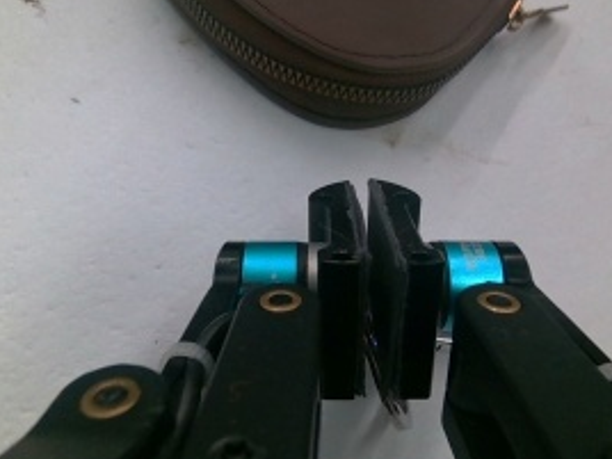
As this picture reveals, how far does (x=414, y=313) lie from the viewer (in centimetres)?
7.8

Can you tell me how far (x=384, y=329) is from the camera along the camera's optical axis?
8.5 centimetres

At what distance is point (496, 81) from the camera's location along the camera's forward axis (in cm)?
16.0

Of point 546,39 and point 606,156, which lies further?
point 546,39

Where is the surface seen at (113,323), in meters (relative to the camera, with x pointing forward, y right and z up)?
(0.114, -0.044, -0.021)

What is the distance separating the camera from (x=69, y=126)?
135 millimetres

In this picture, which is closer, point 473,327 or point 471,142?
point 473,327

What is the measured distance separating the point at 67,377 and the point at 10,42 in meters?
0.101

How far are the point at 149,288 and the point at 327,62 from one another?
71 mm

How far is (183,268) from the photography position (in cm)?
12.1

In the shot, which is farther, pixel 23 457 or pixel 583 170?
pixel 583 170

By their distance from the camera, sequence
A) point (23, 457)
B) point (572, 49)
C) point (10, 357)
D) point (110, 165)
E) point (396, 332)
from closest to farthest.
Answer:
1. point (23, 457)
2. point (396, 332)
3. point (10, 357)
4. point (110, 165)
5. point (572, 49)

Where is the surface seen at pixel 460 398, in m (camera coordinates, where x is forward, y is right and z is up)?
(0.075, 0.023, -0.026)

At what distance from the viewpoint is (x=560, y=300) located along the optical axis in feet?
0.420

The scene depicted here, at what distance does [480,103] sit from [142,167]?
0.104m

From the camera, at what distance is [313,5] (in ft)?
0.417

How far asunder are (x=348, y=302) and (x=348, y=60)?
6.8 cm

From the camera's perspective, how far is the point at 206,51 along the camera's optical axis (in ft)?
0.499

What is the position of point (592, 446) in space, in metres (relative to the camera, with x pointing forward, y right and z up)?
(0.048, 0.028, -0.021)

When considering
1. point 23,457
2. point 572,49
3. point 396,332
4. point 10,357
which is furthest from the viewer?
point 572,49

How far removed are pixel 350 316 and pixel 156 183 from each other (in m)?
0.073

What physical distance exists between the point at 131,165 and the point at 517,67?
127mm

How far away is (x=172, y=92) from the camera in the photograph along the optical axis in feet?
0.472
